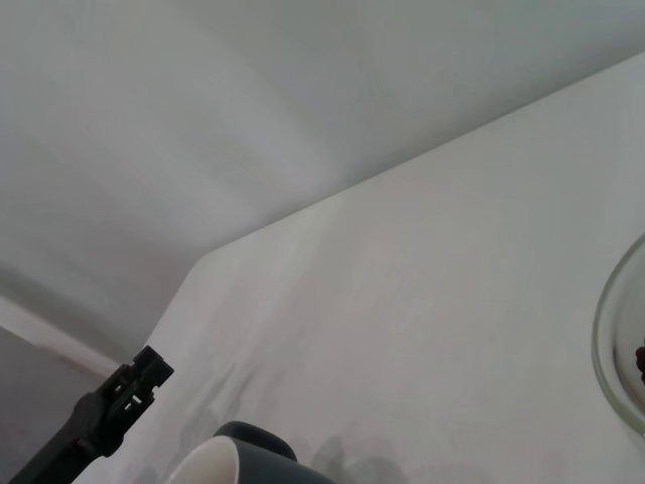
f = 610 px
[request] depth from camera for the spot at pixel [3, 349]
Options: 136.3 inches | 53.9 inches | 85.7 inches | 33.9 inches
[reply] 53.9 inches
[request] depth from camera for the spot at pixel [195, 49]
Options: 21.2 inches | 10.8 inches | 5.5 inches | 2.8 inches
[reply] 21.2 inches
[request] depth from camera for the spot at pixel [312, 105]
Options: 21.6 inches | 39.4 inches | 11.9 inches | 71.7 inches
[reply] 21.6 inches
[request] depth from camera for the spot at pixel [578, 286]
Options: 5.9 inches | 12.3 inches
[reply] 12.3 inches
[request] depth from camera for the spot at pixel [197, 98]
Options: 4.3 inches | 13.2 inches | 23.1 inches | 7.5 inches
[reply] 23.1 inches
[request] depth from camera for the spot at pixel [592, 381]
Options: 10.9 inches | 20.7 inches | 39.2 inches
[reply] 10.9 inches
